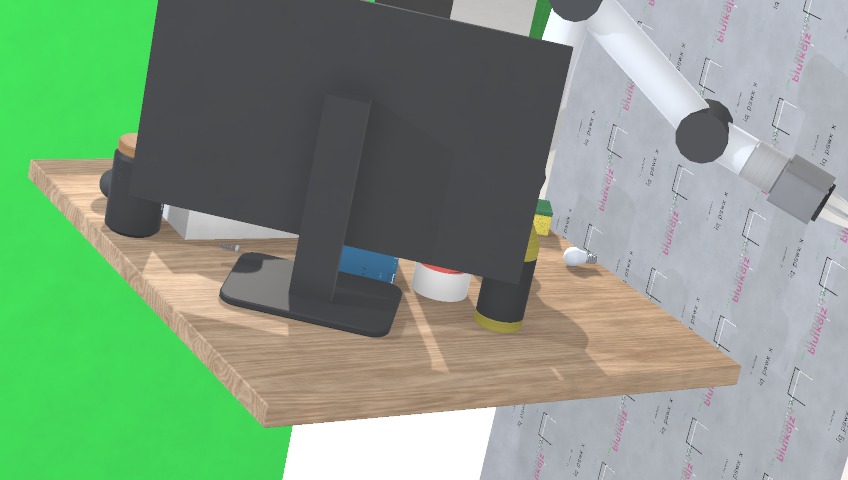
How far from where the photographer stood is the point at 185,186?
256.3cm

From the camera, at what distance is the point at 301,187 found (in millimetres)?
2545

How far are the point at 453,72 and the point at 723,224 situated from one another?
2.331ft

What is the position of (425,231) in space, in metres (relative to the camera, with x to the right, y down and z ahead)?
(0.002, -0.011, 2.545)

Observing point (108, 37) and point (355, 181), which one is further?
point (108, 37)

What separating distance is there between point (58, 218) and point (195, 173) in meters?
0.80

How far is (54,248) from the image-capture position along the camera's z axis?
130.48 inches

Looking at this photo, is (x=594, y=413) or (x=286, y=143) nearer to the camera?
(x=286, y=143)

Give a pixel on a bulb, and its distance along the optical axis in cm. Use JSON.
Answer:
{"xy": [579, 257], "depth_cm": 287.3}

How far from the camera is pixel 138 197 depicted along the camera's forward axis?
2576mm

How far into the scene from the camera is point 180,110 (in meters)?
2.53

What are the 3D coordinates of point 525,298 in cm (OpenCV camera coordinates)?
(13.1, 7.6, 260.9)

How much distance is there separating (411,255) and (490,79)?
0.25m

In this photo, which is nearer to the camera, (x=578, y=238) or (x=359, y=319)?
(x=359, y=319)

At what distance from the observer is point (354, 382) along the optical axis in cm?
238.6

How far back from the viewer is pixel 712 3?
3.03m

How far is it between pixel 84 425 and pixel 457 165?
1233 mm

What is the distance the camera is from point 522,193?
2.51 meters
